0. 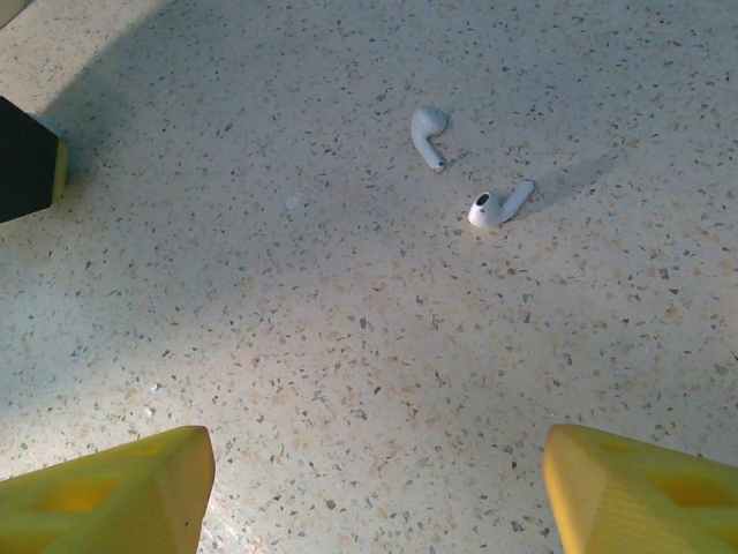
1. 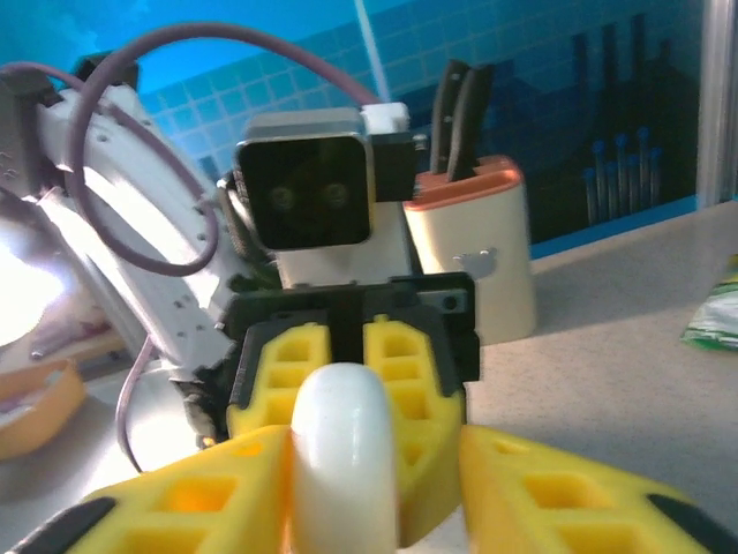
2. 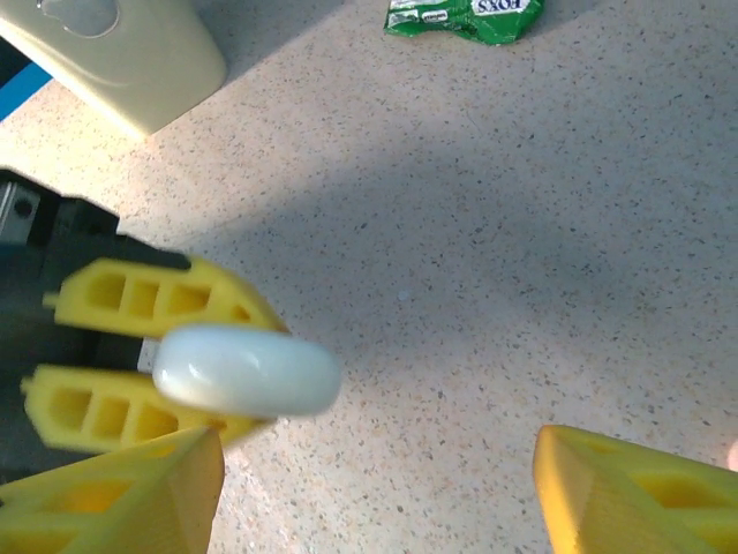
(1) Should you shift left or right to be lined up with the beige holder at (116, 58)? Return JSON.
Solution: {"result": "left"}
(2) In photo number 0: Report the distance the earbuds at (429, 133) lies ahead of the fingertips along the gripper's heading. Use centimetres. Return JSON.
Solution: {"result_cm": 15.5}
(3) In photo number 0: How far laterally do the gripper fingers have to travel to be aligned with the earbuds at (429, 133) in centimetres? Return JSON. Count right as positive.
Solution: {"right_cm": 2.6}
